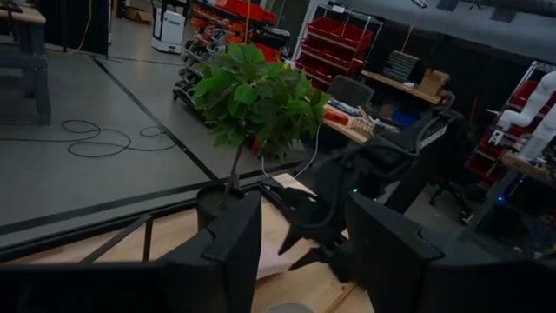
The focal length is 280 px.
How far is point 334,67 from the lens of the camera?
5.357 meters

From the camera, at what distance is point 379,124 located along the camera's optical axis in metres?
2.475

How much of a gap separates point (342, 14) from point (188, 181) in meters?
4.380

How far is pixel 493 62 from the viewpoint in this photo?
446.2cm

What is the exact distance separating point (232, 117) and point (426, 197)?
3.759 meters

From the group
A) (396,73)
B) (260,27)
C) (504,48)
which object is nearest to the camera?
(260,27)

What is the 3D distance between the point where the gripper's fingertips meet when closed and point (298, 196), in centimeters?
39.3

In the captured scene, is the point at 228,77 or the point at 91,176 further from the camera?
the point at 91,176

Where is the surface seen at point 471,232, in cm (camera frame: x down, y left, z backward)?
(65.0, -169.1, -245.8)

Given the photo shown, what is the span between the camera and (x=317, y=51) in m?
5.400

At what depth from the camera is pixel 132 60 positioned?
472.4 cm

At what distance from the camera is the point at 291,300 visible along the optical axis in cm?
57.4

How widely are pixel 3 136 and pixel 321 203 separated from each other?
2.737 m

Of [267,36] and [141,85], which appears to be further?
[141,85]

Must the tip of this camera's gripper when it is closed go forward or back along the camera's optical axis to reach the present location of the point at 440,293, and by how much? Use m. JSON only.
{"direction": "back", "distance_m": 0.056}

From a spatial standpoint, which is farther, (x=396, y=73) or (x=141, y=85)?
(x=396, y=73)

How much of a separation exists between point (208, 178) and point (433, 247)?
8.395 feet

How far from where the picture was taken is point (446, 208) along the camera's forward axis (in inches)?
136.71

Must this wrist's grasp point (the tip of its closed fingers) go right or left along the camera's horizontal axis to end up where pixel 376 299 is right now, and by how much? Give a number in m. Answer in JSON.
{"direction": "right", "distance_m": 0.018}

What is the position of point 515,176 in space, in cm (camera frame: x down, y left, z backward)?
(13.4, -184.7, -217.7)

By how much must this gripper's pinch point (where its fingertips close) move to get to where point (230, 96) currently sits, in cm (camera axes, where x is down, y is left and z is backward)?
(-11.1, 8.3, -30.8)

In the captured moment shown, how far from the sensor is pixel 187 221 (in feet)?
2.255

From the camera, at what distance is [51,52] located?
3832mm

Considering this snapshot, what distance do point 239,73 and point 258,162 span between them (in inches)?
106.59

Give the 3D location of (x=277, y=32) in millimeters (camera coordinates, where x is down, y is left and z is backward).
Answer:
(-1496, 28, -3318)

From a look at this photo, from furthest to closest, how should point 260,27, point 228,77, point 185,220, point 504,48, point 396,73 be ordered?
point 396,73
point 504,48
point 260,27
point 185,220
point 228,77

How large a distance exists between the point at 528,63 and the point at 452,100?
3.596 ft
